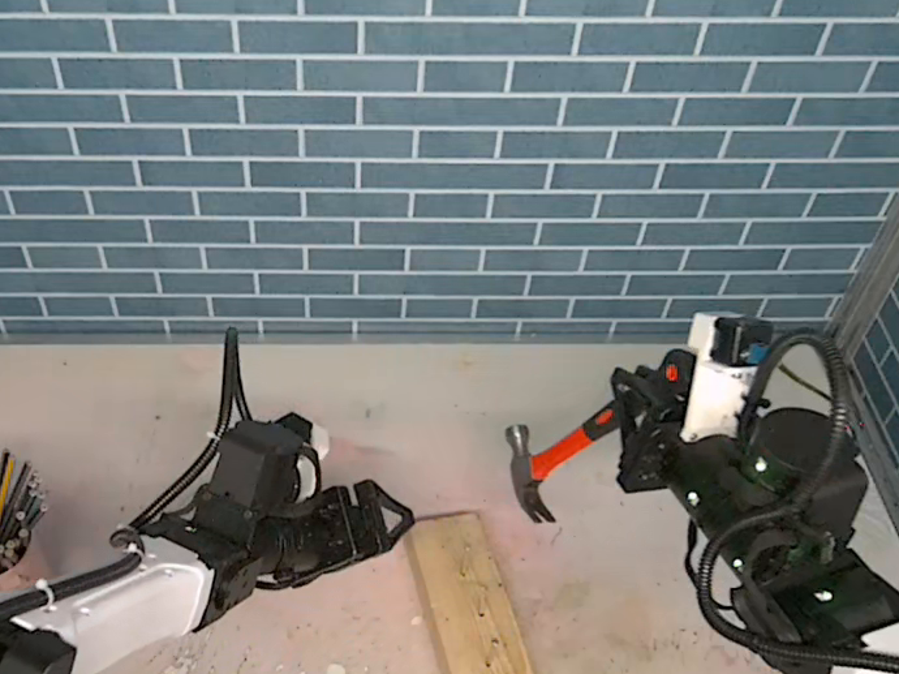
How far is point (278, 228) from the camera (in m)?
1.15
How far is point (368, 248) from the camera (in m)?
1.15
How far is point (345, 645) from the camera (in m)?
0.97
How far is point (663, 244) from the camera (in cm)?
111.3
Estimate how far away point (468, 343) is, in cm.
124.9
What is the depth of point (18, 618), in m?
0.52
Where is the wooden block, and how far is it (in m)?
(470, 615), 0.944 m
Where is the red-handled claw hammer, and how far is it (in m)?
(529, 467), 0.918 m
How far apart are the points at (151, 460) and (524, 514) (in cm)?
44.3
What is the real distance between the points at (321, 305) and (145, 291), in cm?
22.3
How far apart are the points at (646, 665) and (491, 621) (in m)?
0.17
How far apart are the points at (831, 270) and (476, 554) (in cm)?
62.6
